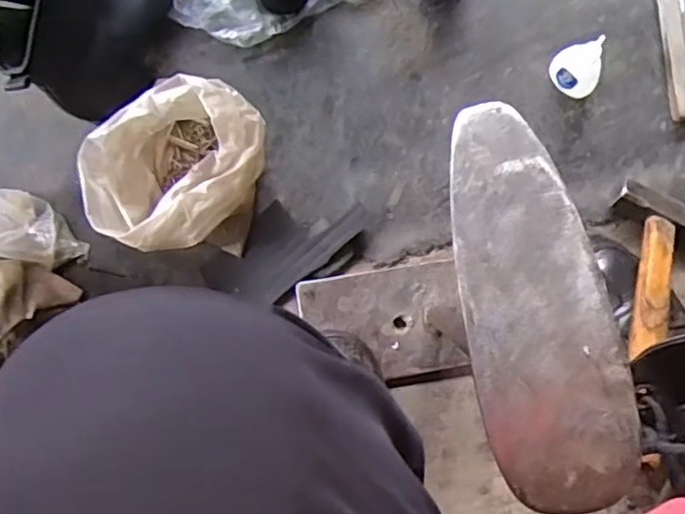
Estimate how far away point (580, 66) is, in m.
0.53
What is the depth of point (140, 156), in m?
0.49
